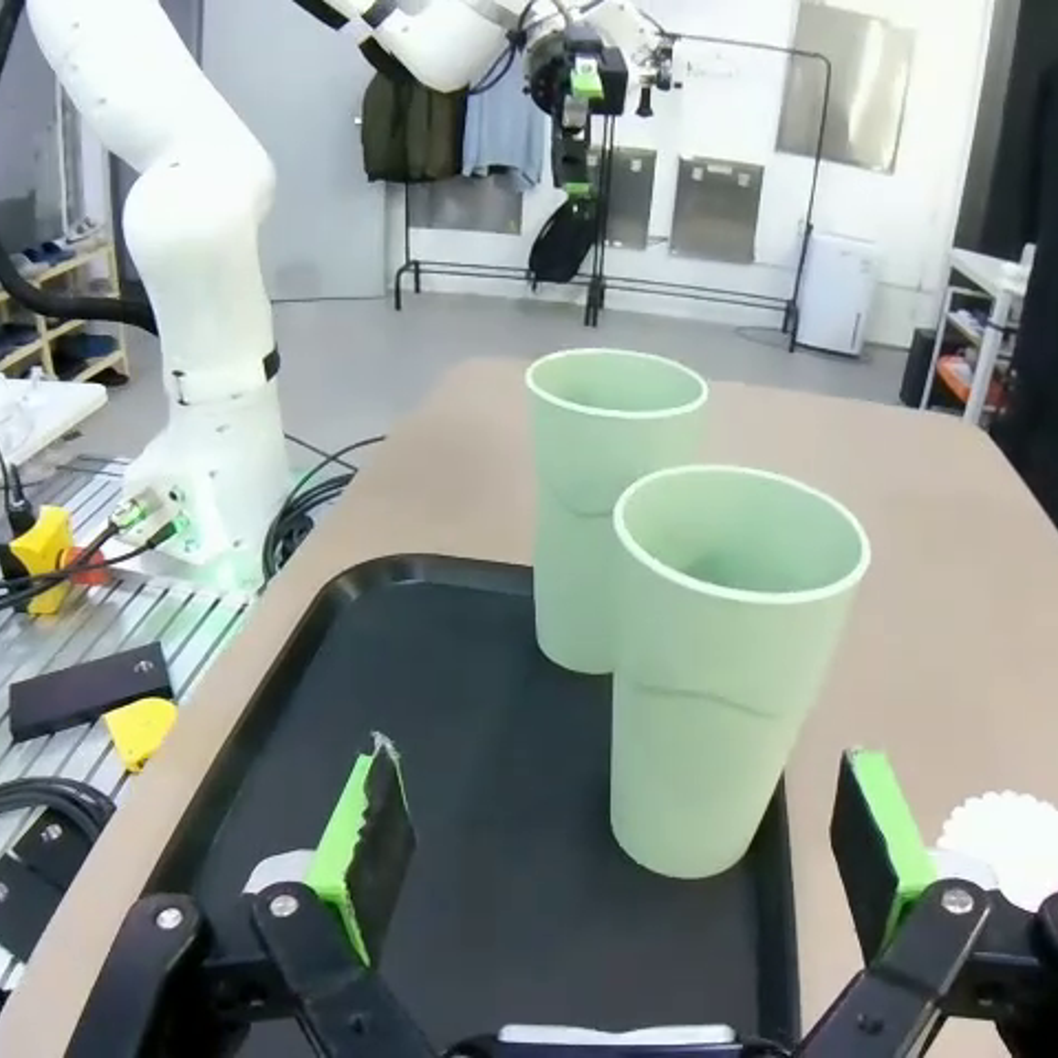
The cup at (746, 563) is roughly 2.8 inches across.
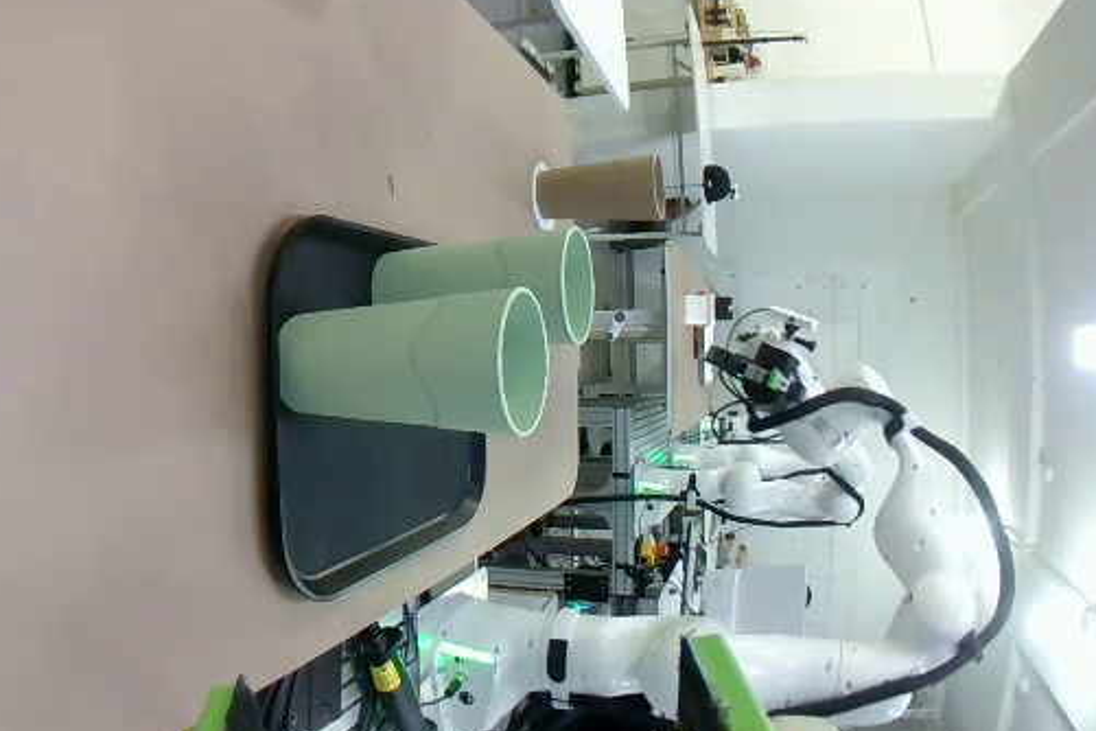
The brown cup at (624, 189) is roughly 2.9 inches across.
